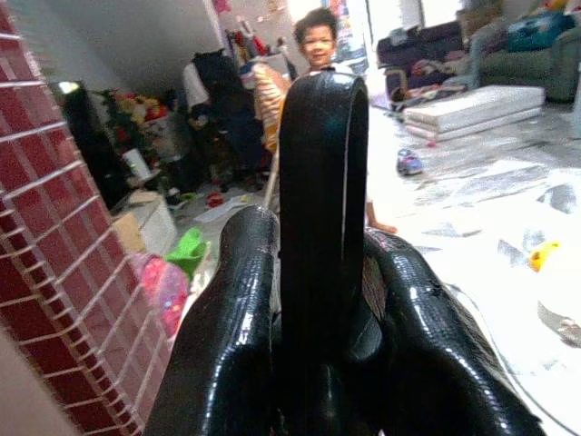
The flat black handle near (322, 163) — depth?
Approx. 6.4 cm

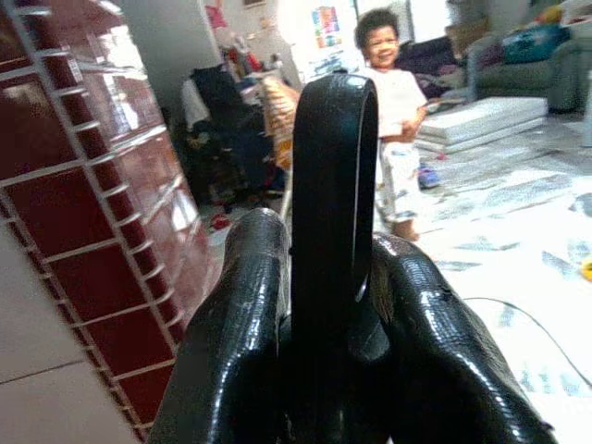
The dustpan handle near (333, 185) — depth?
Approx. 6.4 cm

